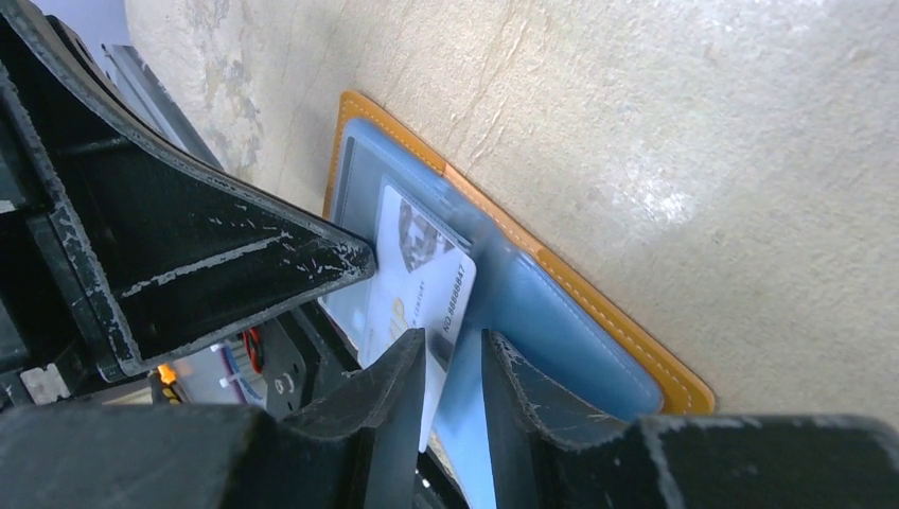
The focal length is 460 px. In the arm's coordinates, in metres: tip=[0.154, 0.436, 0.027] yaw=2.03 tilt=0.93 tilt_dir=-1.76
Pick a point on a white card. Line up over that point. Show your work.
White card: pixel (422, 281)
Where the gripper would land: (455, 341)
Error right in the picture ~ -0.016 m
Error up in the picture ~ 0.017 m
Picture right, in the arm's axes = (cos(yaw), sin(yaw)) = (cos(2.03), sin(2.03)) = (-0.443, 0.896)
Picture up, in the arm's axes = (-sin(yaw), cos(yaw)) = (-0.896, -0.443)
Move = error right * picture right + error up * picture up = -0.016 * (-0.443, 0.896) + 0.017 * (-0.896, -0.443) = (-0.008, -0.022) m
New position = tip + move = (0.154, 0.436) + (-0.008, -0.022) = (0.146, 0.414) m
Length of the move = sqrt((-0.008)**2 + (-0.022)**2) = 0.023 m
Already lined up (within 0.02 m)? 0.023 >= 0.02, so no
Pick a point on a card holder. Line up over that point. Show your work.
Card holder: pixel (534, 302)
Where the gripper would land: (455, 341)
Error right in the picture ~ 0.023 m
Error up in the picture ~ 0.018 m
Picture right, in the arm's axes = (cos(yaw), sin(yaw)) = (cos(2.03), sin(2.03)) = (-0.443, 0.896)
Picture up, in the arm's axes = (-sin(yaw), cos(yaw)) = (-0.896, -0.443)
Move = error right * picture right + error up * picture up = 0.023 * (-0.443, 0.896) + 0.018 * (-0.896, -0.443) = (-0.026, 0.013) m
New position = tip + move = (0.154, 0.436) + (-0.026, 0.013) = (0.128, 0.449) m
Length of the move = sqrt((-0.026)**2 + 0.013**2) = 0.029 m
Already lined up (within 0.02 m)? 0.029 >= 0.02, so no
